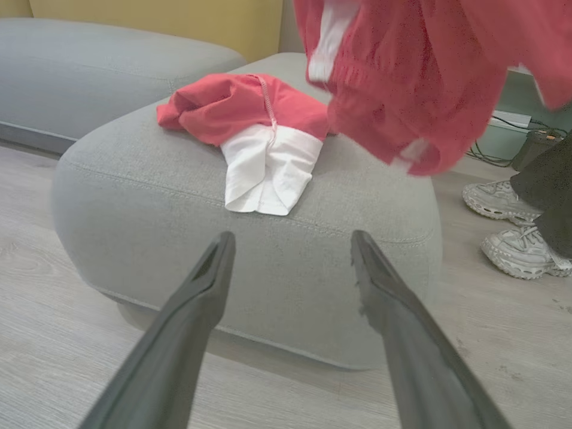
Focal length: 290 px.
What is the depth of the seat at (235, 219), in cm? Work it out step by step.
True size ≈ 55.6 cm
Edges: (58, 167), (438, 280)
Apparent size = sqrt((438 - 58)^2 + (280 - 167)^2) = 396 px
Depth = focal length * true size / apparent size = 290 * 55.6 / 396 = 40.7 cm
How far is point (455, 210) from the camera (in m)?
1.095
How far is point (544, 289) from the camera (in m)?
0.805
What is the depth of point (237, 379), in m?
0.520
